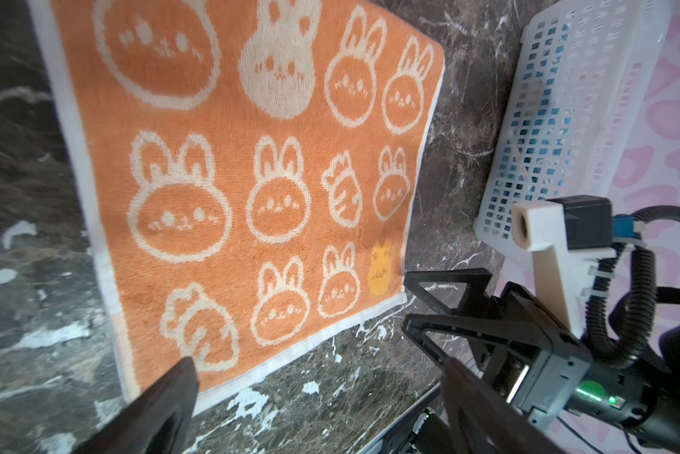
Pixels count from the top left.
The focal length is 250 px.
Between the orange towel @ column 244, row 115 and the white basket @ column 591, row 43, the end effector is closest to the orange towel.
